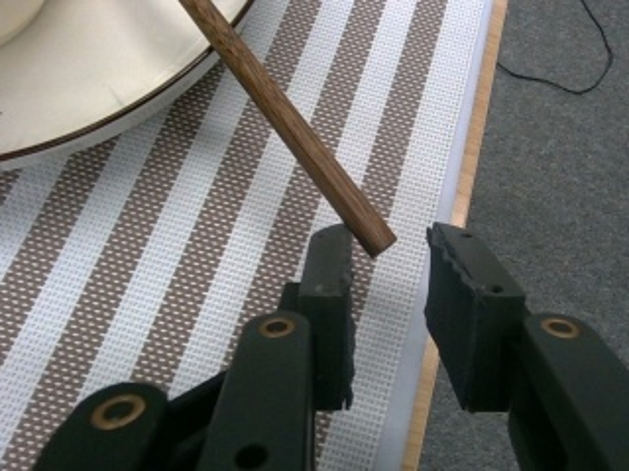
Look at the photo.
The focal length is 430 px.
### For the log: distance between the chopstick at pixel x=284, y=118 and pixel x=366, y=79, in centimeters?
6.8

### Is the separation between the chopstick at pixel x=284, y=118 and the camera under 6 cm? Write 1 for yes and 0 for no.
0

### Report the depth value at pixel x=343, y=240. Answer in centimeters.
9.2

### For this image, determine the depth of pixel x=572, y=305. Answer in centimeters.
77.8

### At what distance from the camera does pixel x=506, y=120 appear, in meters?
0.884

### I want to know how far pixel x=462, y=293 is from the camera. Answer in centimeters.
7.7

